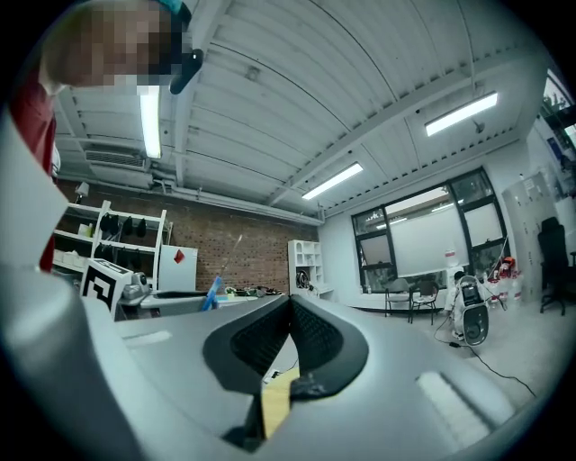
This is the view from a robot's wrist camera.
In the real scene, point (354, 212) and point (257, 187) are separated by 2.56 metres, point to point.
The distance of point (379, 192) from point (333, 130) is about 2.05 metres.
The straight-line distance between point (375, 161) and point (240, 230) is 2.97 metres.
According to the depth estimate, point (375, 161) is 2.03 metres from the camera.
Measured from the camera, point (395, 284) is 2.30 metres away.
